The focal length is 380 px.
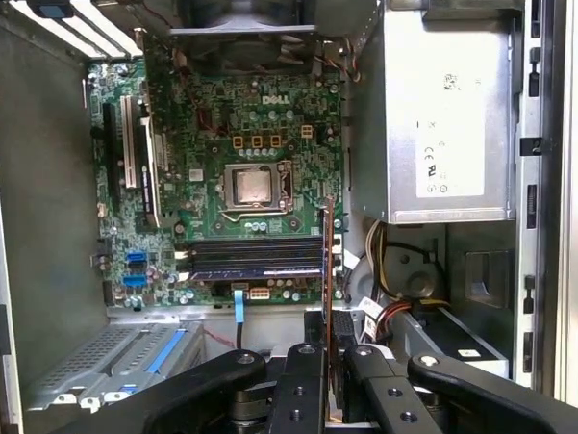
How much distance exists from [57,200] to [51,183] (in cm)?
1.6

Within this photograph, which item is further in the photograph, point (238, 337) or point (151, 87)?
point (238, 337)

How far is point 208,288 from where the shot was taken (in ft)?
1.267

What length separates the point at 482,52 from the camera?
0.747 feet

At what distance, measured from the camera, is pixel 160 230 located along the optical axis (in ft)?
1.253

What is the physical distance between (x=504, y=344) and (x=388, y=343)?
0.487 ft

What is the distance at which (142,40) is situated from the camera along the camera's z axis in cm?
29.9

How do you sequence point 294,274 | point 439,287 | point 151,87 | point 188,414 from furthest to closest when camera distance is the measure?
1. point 439,287
2. point 294,274
3. point 151,87
4. point 188,414

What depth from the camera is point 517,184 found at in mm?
228

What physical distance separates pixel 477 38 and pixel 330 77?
162 millimetres

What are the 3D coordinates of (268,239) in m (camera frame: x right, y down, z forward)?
(-0.020, 0.022, 0.377)

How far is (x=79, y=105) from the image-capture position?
1.187 feet

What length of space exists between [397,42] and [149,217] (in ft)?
0.740

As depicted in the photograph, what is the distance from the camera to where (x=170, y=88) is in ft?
1.147

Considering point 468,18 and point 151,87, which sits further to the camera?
point 151,87

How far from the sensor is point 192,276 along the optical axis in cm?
36.4

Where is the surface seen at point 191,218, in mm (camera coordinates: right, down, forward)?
(-97, 2, 382)

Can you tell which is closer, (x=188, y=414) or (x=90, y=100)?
(x=188, y=414)

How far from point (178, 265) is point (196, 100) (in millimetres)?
161

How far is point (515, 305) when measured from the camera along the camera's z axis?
235 millimetres

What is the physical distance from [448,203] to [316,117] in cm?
17.8

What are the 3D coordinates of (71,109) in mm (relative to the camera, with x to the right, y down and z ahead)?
(-198, -98, 349)

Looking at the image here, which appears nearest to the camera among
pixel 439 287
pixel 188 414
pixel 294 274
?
pixel 188 414
